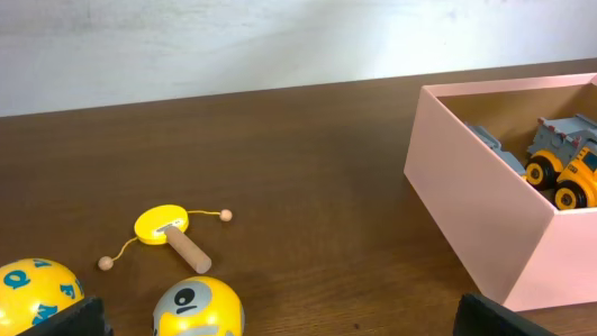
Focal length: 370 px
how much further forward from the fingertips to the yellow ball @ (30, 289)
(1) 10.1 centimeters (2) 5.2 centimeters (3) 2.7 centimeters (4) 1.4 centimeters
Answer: 1
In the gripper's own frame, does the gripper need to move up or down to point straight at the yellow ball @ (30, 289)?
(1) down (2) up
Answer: 1
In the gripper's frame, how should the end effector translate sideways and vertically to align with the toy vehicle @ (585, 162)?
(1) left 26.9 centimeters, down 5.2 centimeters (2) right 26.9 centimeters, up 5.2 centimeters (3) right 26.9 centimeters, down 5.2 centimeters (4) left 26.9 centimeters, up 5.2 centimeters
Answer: 3
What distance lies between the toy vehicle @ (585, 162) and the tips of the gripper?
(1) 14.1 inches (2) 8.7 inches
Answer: 1
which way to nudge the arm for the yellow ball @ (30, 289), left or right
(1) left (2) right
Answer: 1
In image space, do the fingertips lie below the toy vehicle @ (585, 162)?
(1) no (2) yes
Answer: 2
